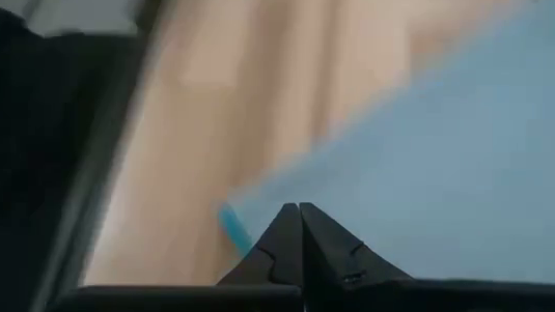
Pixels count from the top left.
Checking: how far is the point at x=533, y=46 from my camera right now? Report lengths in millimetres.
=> 158 mm.
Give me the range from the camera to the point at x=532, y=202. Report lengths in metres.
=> 0.132 m.
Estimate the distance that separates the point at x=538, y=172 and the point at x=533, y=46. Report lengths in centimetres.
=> 6.2 cm.
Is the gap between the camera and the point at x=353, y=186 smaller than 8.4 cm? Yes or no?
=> No.
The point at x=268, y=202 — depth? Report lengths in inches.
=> 6.0 in.
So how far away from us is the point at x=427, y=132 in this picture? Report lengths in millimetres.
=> 152 mm.
